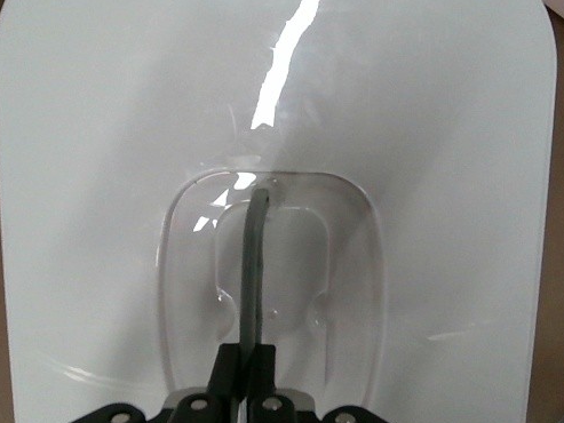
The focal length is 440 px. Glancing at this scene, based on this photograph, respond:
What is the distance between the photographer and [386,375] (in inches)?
7.84

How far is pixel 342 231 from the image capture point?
19.3 centimetres

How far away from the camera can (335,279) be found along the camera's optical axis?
196 mm

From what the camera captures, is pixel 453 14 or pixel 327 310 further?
pixel 327 310

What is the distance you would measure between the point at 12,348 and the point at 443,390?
0.189 m

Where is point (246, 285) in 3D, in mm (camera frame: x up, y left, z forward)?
(-27, 13, 164)

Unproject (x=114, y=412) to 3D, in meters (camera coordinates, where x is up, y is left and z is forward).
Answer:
(-0.050, 0.042, 0.110)

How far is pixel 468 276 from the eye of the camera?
0.635 feet

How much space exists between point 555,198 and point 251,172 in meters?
0.512

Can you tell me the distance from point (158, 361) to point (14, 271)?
2.79 inches

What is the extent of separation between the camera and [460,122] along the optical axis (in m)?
0.182

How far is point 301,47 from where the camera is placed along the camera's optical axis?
0.173 meters

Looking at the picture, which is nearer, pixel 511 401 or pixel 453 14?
pixel 453 14

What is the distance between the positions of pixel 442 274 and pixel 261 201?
3.36 inches

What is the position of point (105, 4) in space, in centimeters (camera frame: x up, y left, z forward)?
(8.0, 6.8, 16.7)

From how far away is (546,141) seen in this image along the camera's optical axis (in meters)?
0.184

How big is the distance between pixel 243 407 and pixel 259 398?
0.131 feet

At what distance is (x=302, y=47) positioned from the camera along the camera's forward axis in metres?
0.174

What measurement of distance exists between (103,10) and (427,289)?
175 millimetres

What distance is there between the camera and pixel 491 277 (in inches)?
7.63
